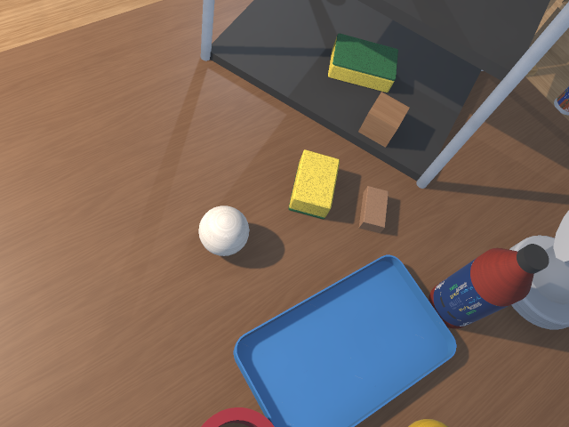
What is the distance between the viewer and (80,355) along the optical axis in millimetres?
593

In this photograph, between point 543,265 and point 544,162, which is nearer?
point 543,265

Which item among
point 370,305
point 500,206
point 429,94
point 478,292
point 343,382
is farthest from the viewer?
point 429,94

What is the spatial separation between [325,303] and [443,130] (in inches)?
14.54

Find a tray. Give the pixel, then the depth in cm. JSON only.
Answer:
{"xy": [345, 349], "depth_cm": 65.2}

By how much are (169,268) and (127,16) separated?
1.491 feet

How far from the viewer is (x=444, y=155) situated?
710mm

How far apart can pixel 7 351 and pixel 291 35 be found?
0.643 m

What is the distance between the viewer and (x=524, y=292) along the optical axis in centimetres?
57.2

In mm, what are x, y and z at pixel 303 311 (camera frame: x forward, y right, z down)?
(664, 26, 131)

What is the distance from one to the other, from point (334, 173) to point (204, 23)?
0.994 feet

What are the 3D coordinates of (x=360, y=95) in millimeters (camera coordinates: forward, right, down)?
(830, 127, -197)

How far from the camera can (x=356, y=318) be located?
2.209 ft

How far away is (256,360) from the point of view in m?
0.625

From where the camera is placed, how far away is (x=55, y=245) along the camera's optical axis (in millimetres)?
645

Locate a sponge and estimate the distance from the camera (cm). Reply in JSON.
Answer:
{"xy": [363, 62], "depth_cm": 81.5}

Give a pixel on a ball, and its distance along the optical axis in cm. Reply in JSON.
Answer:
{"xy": [223, 230], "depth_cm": 62.8}

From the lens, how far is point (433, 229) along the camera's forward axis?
76.2 centimetres

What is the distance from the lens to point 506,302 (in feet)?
1.897

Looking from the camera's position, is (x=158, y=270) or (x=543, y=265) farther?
(x=158, y=270)
